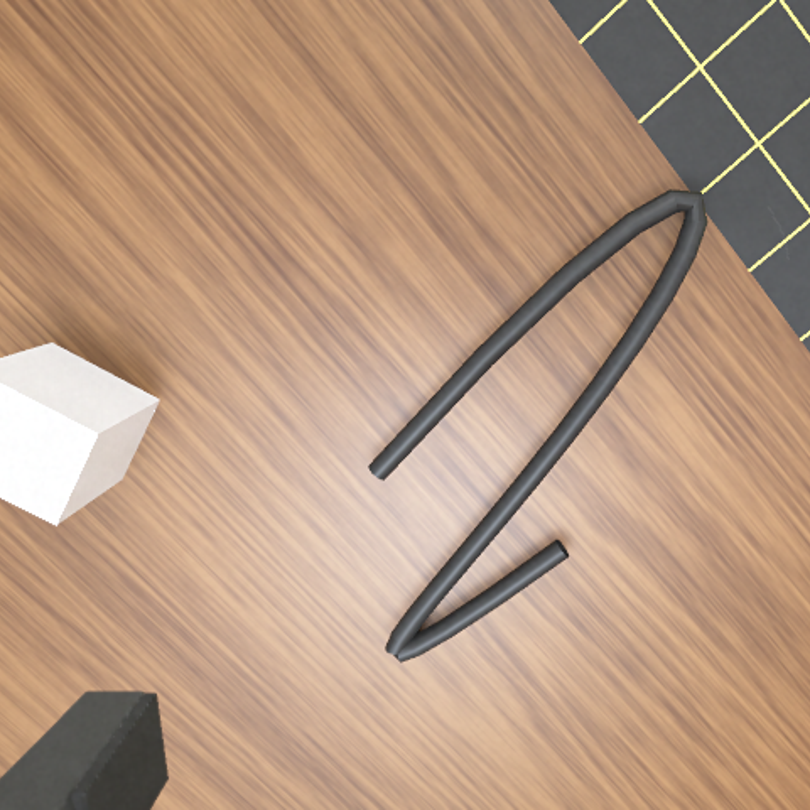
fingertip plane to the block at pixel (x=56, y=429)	93mm
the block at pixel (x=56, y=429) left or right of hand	left
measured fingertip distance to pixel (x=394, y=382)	131mm
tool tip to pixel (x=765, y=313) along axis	124mm
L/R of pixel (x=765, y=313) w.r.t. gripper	right
